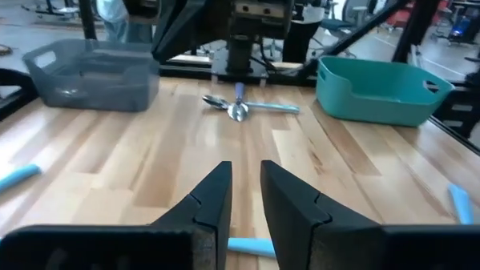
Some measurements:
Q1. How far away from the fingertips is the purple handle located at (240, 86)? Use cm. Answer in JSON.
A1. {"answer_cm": 44.9}

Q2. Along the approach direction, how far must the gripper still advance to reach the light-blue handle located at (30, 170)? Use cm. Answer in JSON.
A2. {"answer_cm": 15.9}

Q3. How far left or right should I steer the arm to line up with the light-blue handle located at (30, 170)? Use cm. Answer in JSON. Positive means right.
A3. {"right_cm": -23.2}

